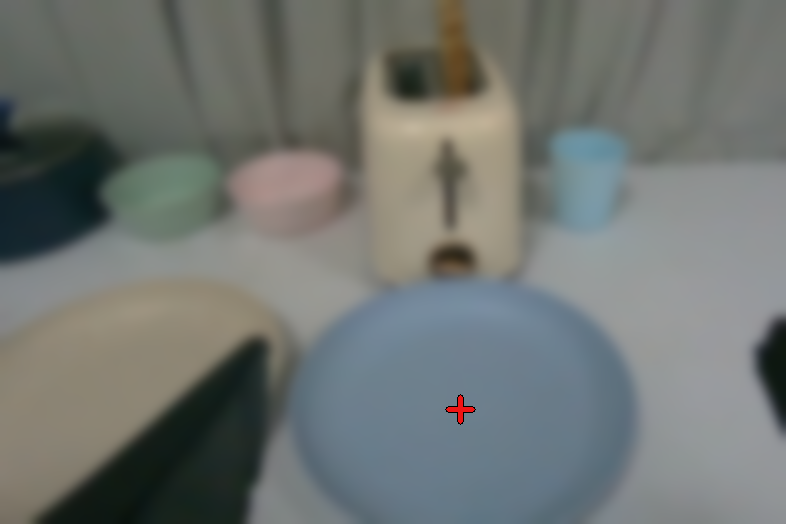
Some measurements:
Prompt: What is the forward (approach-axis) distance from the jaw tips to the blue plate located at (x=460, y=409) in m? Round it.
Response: 0.21

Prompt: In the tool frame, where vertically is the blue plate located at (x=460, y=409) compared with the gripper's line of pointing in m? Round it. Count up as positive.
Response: -0.25

